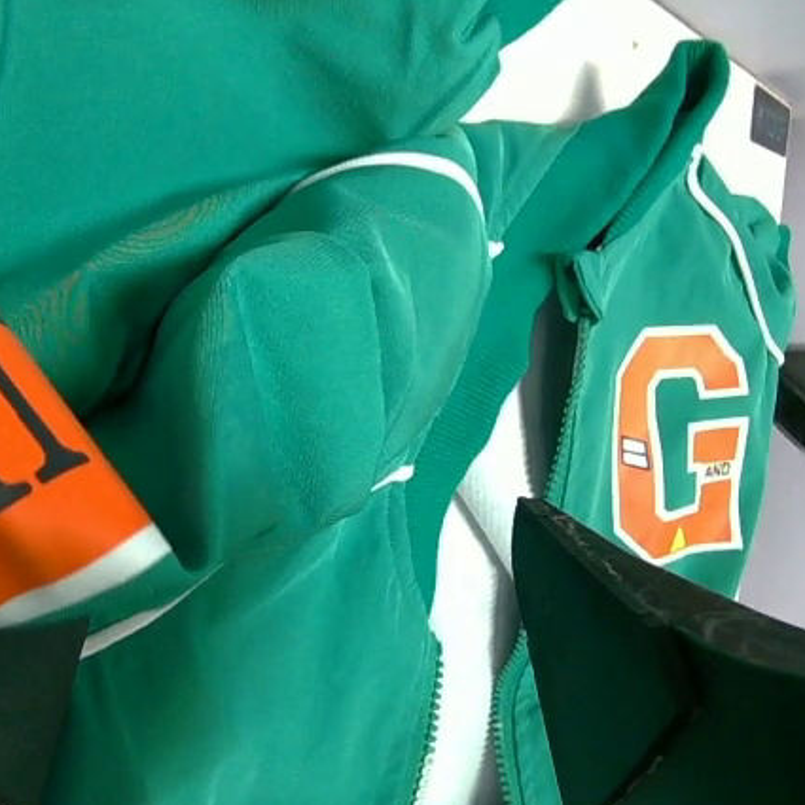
Which way is the parted zipper teeth near <430, 728> from the fingertips, left or right, and how far? (in millimeters) Don't use digits.
right: thirty-nine millimetres

Tell me the distance between the camera and the parted zipper teeth near <430, 728>. (in millimeters) Don't use digits.
two hundred fifty-one millimetres

